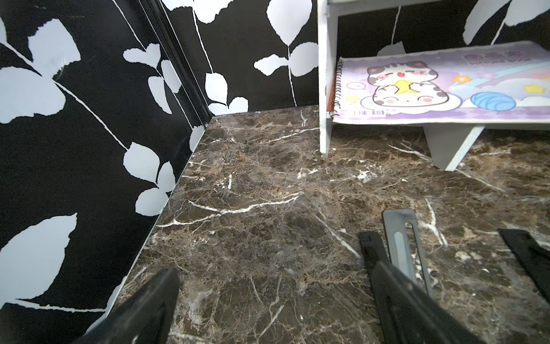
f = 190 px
Operator: Forward distance along the gripper's pointing direction, fingertips to the cartoon-cat notebook?
Options: 31.6 cm | 20.9 cm
Robot: 20.9 cm
Operator: The cartoon-cat notebook relative to the end effector axis, up/down, as seen from the wrist camera?
Options: 6.5 cm down | 6.5 cm up
Robot: 6.5 cm up
Operator: The cartoon-cat notebook — left of the gripper or not?
Options: Yes | No
Robot: No
